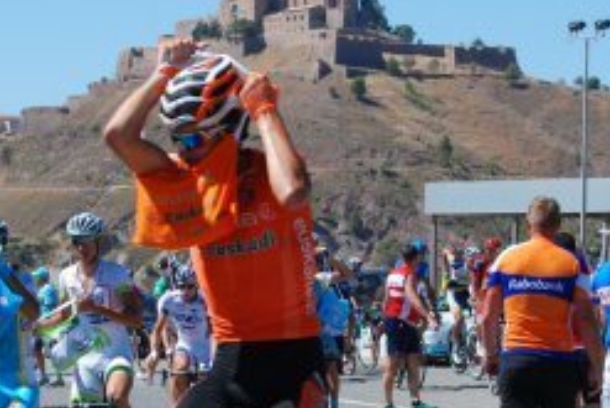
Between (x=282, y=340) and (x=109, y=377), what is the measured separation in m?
7.22

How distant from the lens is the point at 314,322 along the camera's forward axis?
5.91 metres

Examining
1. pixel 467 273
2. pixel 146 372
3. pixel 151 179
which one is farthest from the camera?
pixel 467 273

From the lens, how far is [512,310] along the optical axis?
1240 cm

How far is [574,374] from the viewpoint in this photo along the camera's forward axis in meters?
12.3

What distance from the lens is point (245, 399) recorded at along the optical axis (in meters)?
5.74

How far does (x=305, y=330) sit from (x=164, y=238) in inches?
20.4

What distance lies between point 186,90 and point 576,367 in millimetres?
7126

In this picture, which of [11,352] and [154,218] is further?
[11,352]

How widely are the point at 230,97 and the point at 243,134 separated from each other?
17 centimetres

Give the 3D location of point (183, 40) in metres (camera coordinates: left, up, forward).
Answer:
(0.38, 0.52, 6.01)

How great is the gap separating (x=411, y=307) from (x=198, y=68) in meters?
17.6

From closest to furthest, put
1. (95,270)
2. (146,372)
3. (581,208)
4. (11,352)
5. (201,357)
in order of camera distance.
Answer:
(11,352) → (95,270) → (201,357) → (146,372) → (581,208)

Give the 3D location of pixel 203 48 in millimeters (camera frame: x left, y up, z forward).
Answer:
(334, 514, 6251)

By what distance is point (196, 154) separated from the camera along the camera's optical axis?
226 inches

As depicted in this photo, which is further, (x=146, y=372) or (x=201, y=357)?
(x=146, y=372)

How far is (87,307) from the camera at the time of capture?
12.6 m

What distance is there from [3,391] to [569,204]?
58.1 meters

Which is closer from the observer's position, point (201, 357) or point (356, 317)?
point (201, 357)

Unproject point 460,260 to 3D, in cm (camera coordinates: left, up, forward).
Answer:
(-294, -107, 3581)

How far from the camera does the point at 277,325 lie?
19.0 ft

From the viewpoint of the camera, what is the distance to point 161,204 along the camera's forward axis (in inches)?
226

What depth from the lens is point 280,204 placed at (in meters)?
5.64
